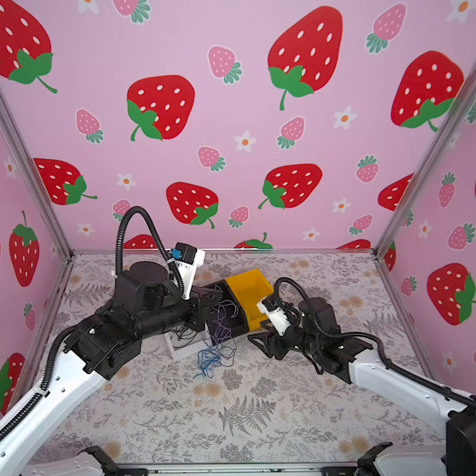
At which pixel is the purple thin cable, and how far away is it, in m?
(210, 310), 0.616 m
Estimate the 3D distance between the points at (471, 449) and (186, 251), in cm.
47.0
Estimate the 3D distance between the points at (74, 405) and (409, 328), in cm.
105.6
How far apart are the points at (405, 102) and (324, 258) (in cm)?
52.9
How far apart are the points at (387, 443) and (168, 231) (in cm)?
89.4
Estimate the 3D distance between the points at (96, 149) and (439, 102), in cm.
94.9
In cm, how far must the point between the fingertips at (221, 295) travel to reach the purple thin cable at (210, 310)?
4.6
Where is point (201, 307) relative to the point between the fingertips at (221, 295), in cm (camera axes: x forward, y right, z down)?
-9.8, -3.8, 1.7
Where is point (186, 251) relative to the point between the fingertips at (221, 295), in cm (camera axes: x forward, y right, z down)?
-9.9, -6.3, -7.6
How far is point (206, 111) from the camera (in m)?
0.889
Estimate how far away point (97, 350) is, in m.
0.444
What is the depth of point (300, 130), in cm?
93.0
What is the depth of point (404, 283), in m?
1.136
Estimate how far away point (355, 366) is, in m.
0.585
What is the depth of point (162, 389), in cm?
90.4
